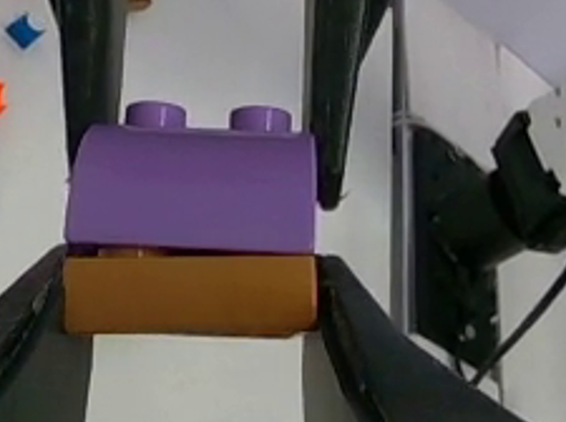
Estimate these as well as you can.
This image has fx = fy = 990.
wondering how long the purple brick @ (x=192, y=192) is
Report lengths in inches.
1.2 inches.
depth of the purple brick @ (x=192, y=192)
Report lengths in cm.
The depth is 12.8 centimetres.
